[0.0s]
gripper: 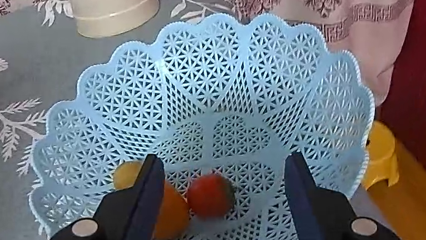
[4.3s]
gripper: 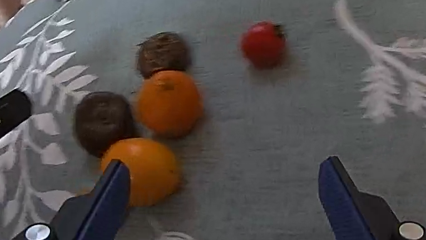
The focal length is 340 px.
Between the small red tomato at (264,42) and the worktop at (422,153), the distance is 0.114 metres.
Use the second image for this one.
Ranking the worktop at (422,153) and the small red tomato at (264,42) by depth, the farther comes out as the small red tomato.
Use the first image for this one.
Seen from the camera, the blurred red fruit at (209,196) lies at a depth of 0.184 metres.
